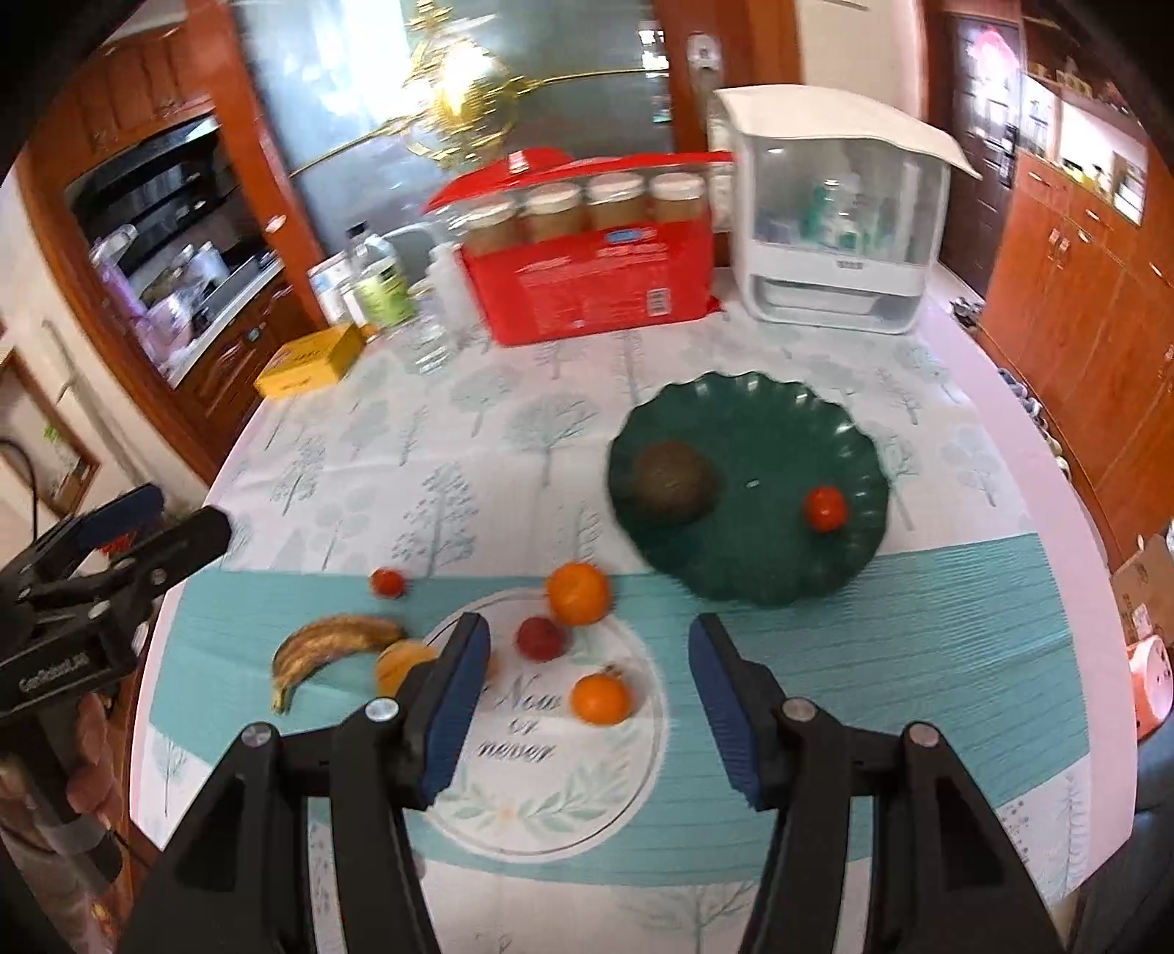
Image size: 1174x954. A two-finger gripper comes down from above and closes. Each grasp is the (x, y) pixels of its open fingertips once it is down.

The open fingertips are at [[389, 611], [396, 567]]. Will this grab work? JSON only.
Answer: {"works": true}

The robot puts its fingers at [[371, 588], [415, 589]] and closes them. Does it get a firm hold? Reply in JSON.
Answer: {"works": true}

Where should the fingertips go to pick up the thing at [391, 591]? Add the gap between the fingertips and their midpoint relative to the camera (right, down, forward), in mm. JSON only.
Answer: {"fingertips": [[368, 589], [419, 577]], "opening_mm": 54, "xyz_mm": [-171, 69, 360]}

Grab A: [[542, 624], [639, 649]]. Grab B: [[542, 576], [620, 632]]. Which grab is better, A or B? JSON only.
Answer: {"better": "B", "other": "finger_hits_object"}

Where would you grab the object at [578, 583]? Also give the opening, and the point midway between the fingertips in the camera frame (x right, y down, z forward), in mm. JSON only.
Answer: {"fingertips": [[541, 596], [610, 628]], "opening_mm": 59, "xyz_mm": [-11, 78, 319]}

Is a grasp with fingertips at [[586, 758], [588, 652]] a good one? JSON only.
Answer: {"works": true}

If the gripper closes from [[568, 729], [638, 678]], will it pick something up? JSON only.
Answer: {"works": true}

